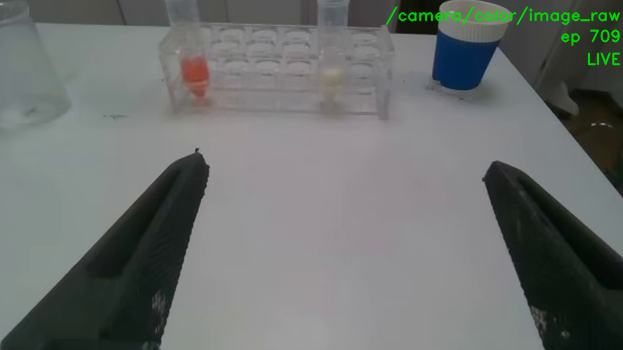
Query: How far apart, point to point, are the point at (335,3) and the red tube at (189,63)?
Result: That's roughly 16.1 cm.
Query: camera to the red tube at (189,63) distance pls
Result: Maybe 38.4 cm.
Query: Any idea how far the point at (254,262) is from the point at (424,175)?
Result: Roughly 17.5 cm in a straight line.
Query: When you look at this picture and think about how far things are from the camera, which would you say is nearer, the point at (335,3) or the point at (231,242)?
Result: The point at (231,242), it seems.
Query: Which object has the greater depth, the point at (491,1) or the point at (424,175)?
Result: I think the point at (491,1).
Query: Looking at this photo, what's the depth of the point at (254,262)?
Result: The camera is 26.9 cm from the point at (254,262).
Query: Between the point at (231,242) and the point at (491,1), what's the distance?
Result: The distance is about 152.1 cm.
